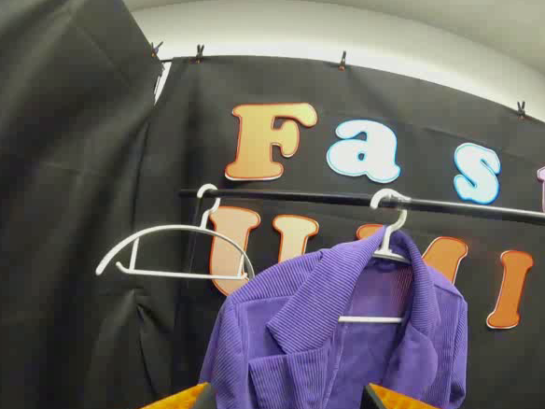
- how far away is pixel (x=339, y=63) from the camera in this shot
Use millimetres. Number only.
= 1016
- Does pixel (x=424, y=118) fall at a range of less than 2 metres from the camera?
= Yes.
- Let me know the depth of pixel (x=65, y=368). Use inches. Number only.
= 21.4
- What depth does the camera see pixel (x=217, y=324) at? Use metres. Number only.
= 0.309
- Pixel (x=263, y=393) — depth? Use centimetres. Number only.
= 26.9
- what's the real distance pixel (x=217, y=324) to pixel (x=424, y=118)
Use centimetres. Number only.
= 97.2
